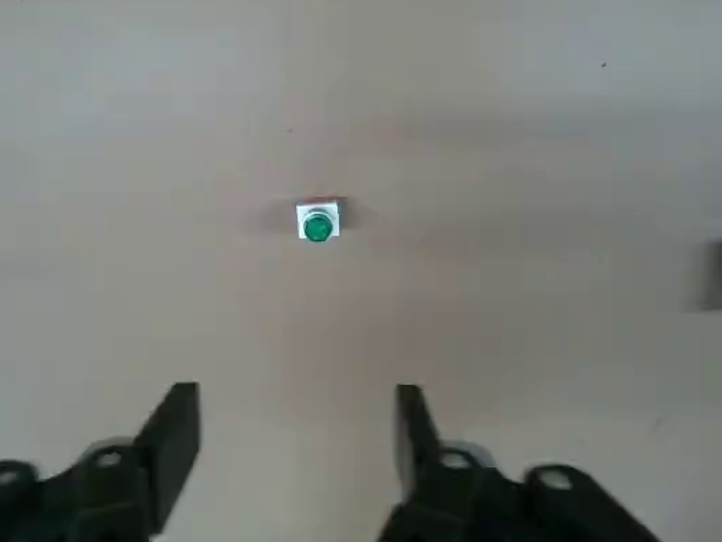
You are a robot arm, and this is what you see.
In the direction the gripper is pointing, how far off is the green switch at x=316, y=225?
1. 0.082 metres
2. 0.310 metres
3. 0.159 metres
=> 2. 0.310 metres
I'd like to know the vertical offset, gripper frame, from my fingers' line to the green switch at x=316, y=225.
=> up: 0.018 metres
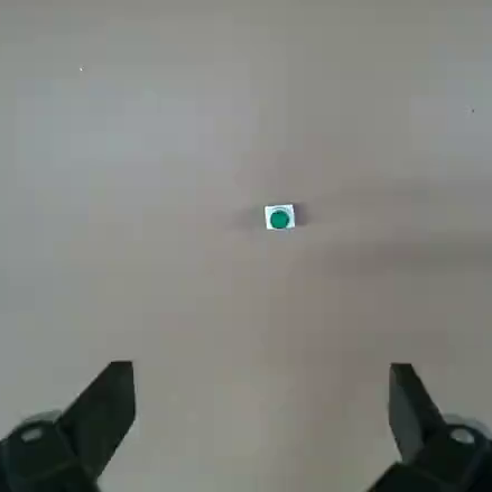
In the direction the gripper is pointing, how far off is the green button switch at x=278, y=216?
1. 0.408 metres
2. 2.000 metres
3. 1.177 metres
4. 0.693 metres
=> 1. 0.408 metres
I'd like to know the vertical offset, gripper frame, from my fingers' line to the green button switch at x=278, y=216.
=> up: 0.015 metres
